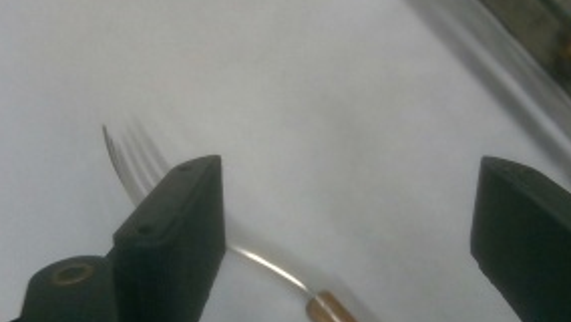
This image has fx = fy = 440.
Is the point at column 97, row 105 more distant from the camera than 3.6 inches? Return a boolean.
True
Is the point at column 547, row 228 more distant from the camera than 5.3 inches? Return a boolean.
False
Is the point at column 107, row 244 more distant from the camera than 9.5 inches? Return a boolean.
False
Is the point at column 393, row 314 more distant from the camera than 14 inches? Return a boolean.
False
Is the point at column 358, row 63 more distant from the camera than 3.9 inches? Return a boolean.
True
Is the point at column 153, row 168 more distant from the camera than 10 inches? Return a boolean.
False
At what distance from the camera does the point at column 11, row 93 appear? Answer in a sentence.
The camera is separated from the point at column 11, row 93 by 7.9 inches.
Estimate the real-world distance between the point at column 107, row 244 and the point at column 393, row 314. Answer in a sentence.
Taking depth into account, the point at column 107, row 244 and the point at column 393, row 314 are 4.6 inches apart.
